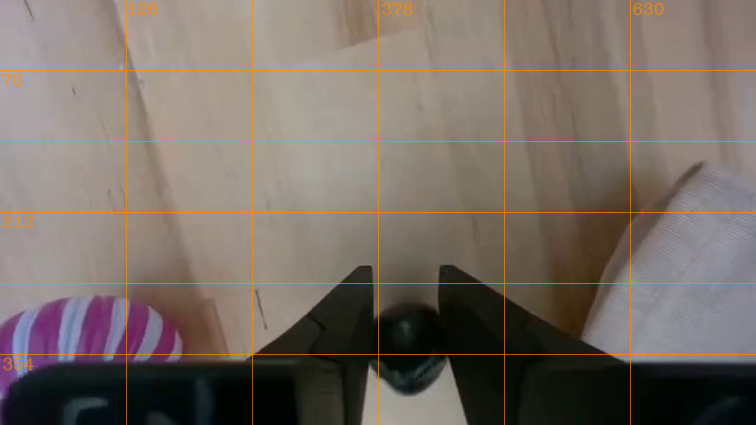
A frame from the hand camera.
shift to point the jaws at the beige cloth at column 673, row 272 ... right 6 cm, then up 1 cm
